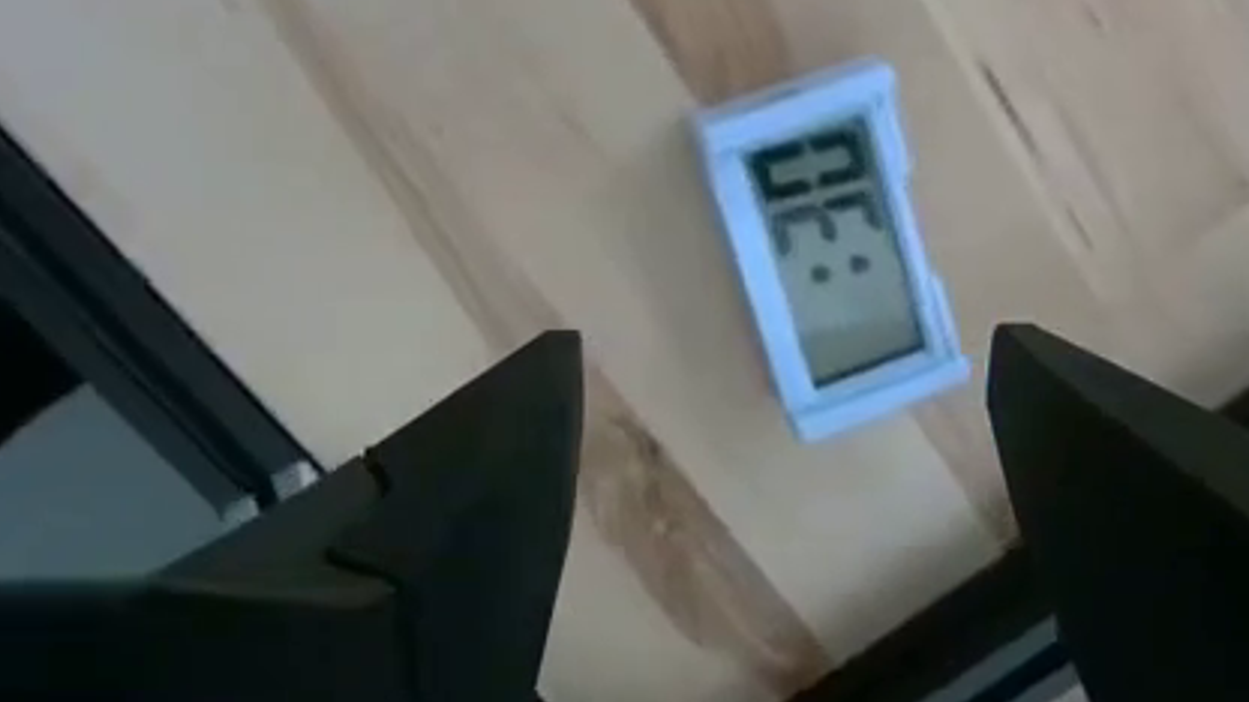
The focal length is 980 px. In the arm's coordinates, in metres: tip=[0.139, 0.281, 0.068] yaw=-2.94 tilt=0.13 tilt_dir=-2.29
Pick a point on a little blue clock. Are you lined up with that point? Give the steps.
Little blue clock: pixel (803, 145)
Going straight down, the gripper lands at: (740, 228)
Error right in the picture ≈ 0.011 m
Error up in the picture ≈ 0.014 m
Picture right, in the arm's axes = (cos(yaw), sin(yaw)) = (cos(-2.94), sin(-2.94)) = (-0.980, -0.200)
Picture up, in the arm's axes = (-sin(yaw), cos(yaw)) = (0.200, -0.980)
Move = error right * picture right + error up * picture up = 0.011 * (-0.980, -0.200) + 0.014 * (0.200, -0.980) = (-0.008, -0.016) m
New position = tip + move = (0.139, 0.281) + (-0.008, -0.016) = (0.131, 0.265) m
Distance to move = sqrt((-0.008)^2 + (-0.016)^2) = 0.018 m
Lined up (within 0.02 m)? 0.018 < 0.02, so yes
